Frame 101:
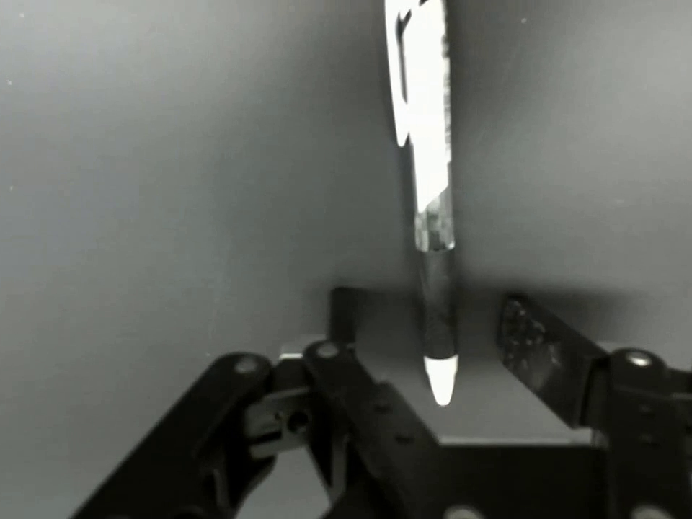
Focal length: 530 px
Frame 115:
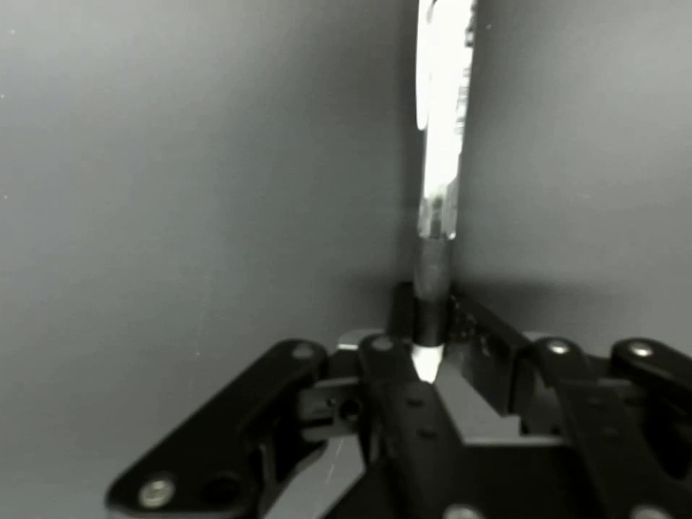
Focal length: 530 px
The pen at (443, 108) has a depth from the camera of 0.141 m.
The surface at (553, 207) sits 0.165 m from the camera.
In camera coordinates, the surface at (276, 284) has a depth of 0.177 m.
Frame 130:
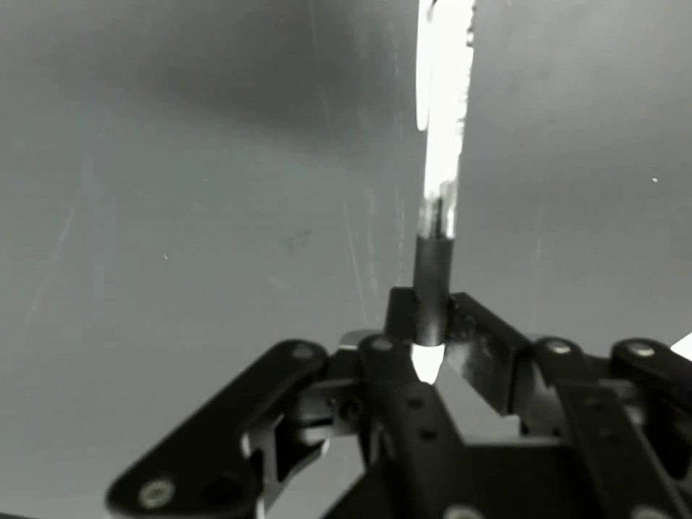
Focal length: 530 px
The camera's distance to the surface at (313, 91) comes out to 0.251 m.
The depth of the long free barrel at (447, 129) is 0.141 m.
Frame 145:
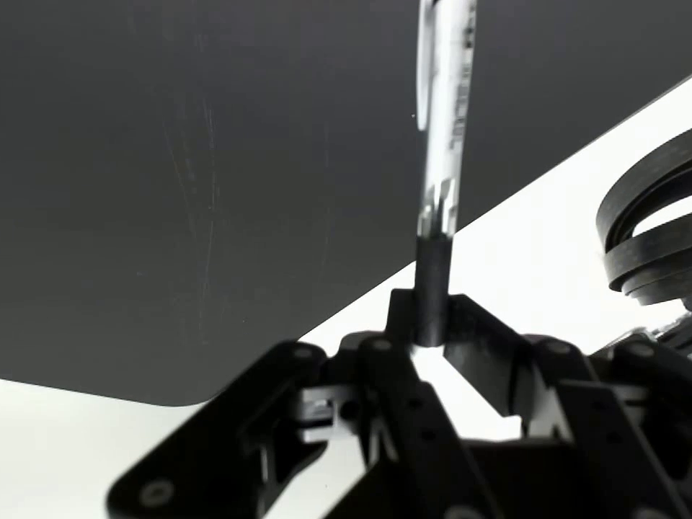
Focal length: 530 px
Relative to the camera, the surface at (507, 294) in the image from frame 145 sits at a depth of 0.595 m.
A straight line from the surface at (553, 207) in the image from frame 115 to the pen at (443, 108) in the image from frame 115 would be 0.051 m long.
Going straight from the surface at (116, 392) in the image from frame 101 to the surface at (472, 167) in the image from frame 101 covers 0.145 m.
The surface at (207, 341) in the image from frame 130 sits 0.366 m from the camera.
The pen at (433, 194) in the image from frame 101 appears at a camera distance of 0.150 m.
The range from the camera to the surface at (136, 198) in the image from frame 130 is 0.284 m.
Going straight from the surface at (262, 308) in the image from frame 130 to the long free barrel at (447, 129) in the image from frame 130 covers 0.232 m.
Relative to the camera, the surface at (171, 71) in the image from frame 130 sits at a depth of 0.241 m.
